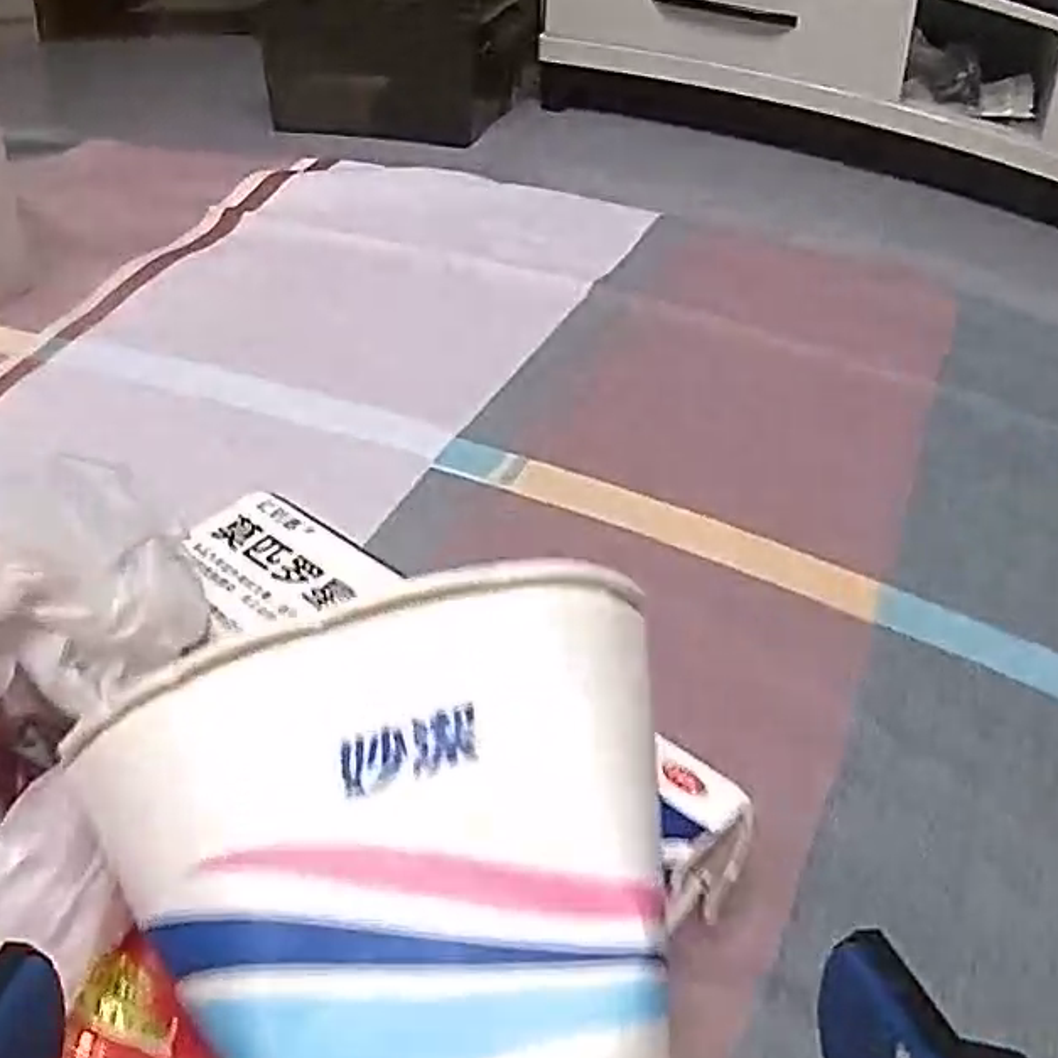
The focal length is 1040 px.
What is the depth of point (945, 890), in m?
0.19
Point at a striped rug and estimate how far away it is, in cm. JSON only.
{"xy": [1055, 515], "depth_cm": 26.7}
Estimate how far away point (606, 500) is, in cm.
26.8
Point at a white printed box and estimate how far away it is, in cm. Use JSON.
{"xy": [296, 569], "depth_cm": 21.8}
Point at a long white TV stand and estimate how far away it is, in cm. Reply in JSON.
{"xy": [1055, 95], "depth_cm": 122.6}
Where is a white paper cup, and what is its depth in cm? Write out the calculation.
Pixel: (434, 922)
Endpoints: (173, 987), (658, 844)
Size in pixels = sqrt((658 - 173)^2 + (987 - 844)^2) = 506 px
Real size ≈ 6.9 cm
Depth = focal length * real size / size in pixels = 1040 * 6.9 / 506 = 14.2 cm
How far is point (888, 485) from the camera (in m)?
0.27
